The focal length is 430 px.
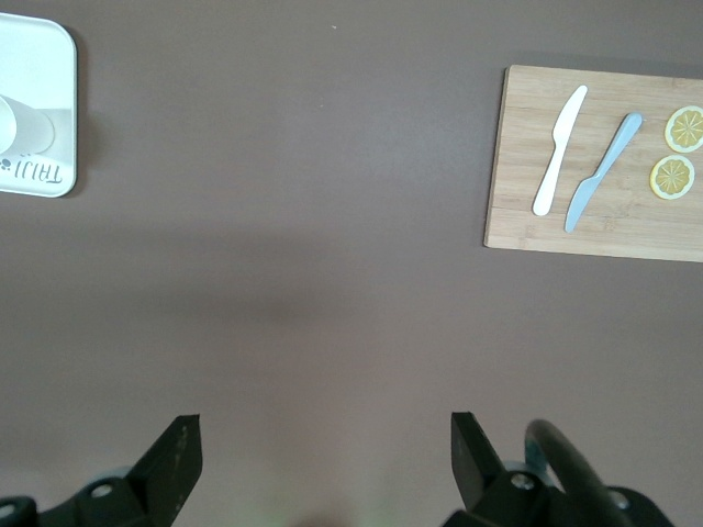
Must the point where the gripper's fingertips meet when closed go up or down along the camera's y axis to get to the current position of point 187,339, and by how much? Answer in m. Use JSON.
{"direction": "down", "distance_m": 0.050}

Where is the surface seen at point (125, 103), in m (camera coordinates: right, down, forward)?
(-0.302, -0.214, 0.558)

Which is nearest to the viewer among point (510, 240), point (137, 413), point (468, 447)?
point (468, 447)

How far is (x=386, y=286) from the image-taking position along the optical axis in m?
0.611

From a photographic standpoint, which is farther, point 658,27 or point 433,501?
point 433,501

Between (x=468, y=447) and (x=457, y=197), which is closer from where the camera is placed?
(x=468, y=447)

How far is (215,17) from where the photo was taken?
1.774 ft

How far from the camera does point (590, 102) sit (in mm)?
561

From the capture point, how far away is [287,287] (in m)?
0.609

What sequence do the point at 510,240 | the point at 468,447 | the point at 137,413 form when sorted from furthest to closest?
the point at 137,413, the point at 510,240, the point at 468,447

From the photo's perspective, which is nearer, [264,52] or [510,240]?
[264,52]

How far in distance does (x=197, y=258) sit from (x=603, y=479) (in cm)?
72.1

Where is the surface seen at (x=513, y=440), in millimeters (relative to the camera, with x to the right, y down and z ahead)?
(250, 275, 662)

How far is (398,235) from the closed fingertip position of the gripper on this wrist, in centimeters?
45.1

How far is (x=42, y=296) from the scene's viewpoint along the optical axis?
60.5 cm

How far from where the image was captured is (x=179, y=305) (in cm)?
61.1

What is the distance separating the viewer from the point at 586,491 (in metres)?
0.098

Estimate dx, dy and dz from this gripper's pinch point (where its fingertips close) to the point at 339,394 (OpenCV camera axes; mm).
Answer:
(-10, 136, 478)

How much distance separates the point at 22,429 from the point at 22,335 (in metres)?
0.153

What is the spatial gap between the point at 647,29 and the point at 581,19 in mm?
89

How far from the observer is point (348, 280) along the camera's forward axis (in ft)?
1.996

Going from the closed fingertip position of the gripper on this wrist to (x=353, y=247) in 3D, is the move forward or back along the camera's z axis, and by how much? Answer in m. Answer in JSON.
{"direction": "forward", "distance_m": 0.436}

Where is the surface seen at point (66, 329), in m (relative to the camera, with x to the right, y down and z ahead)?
(-0.420, 0.094, 0.615)

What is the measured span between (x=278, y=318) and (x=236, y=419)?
175mm

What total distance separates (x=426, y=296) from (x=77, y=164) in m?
0.515

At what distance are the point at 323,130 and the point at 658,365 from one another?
0.610 meters

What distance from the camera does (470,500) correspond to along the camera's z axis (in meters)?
0.124
